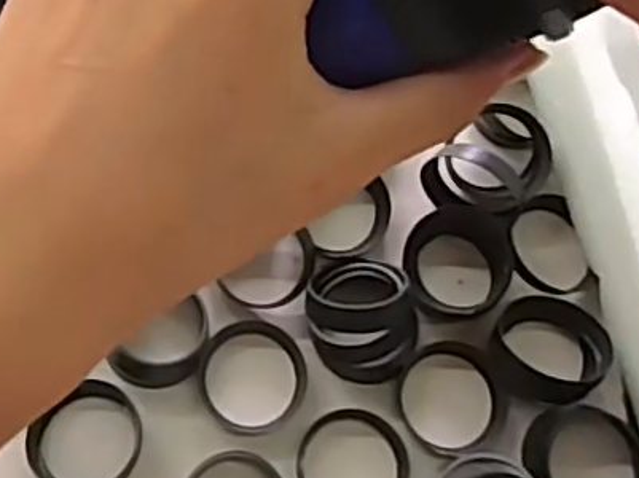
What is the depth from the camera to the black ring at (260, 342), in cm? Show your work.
Edge pixels: (252, 319), (252, 436)
Actual size parallel to the image plane ≈ 4.8 cm
Size in pixels = 436 − 319 = 117 px
Focal length ≈ 910 px
Depth = focal length × actual size ÷ size in pixels = 910 × 4.8 ÷ 117 = 37.3 cm
